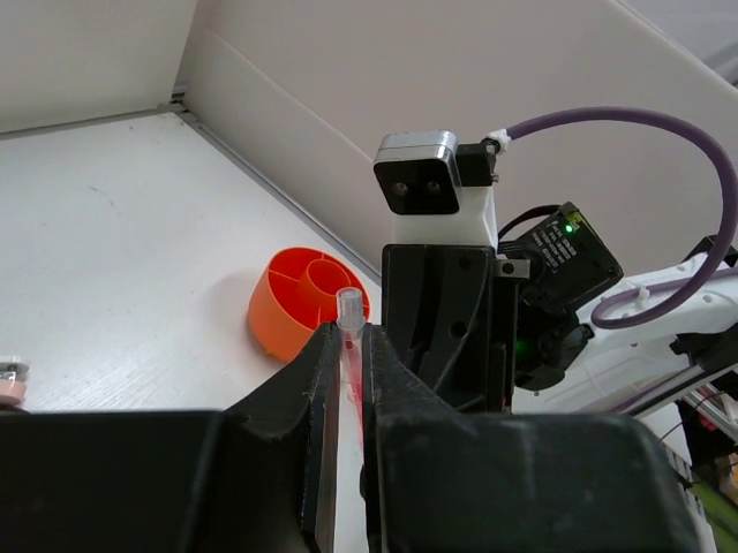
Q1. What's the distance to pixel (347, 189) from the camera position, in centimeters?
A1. Approximately 85.2 cm.

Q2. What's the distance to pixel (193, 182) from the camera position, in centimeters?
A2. Approximately 73.8 cm.

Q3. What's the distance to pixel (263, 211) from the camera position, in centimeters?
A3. Approximately 78.5 cm.

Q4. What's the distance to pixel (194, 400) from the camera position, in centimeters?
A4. Approximately 50.0 cm.

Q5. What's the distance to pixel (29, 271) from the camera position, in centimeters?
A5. Approximately 49.7 cm.

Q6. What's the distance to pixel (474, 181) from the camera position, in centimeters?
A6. Approximately 23.7 cm.

